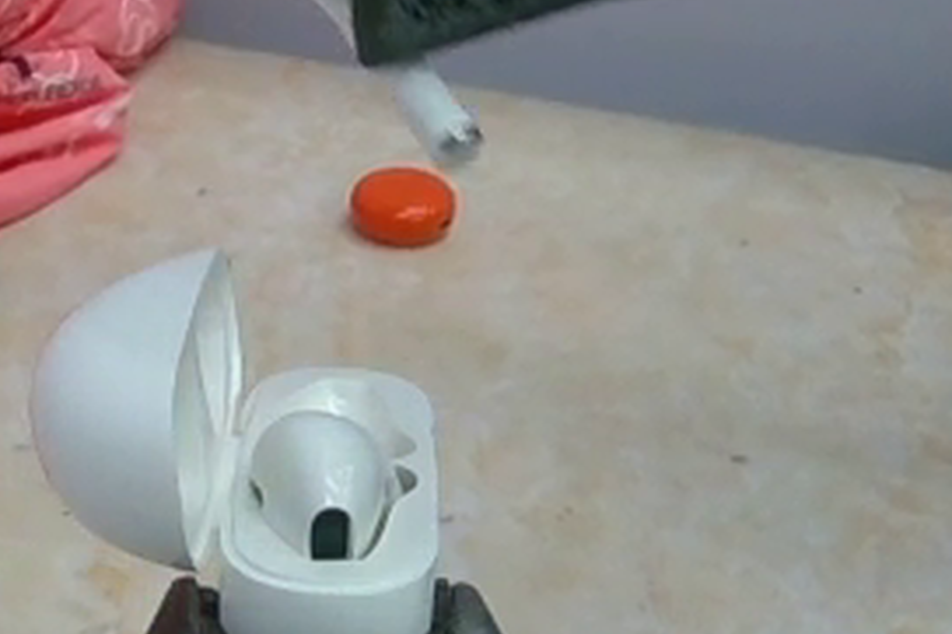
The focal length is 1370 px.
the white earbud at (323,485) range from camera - 125 millimetres
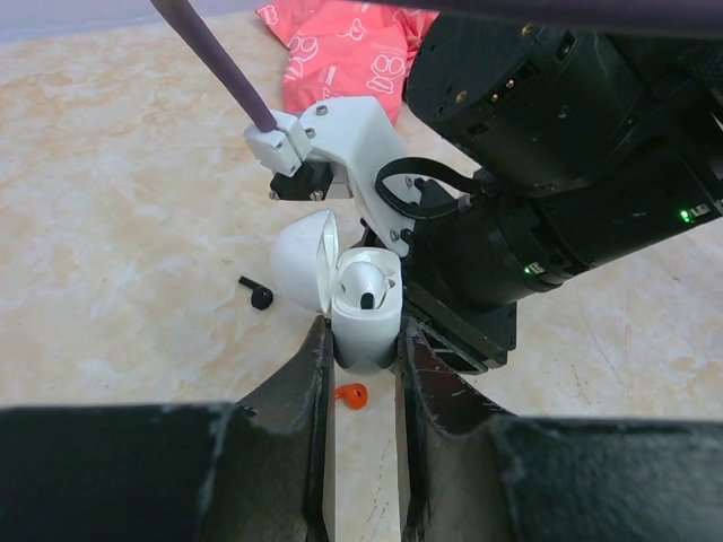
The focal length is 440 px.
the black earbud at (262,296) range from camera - 313 millimetres
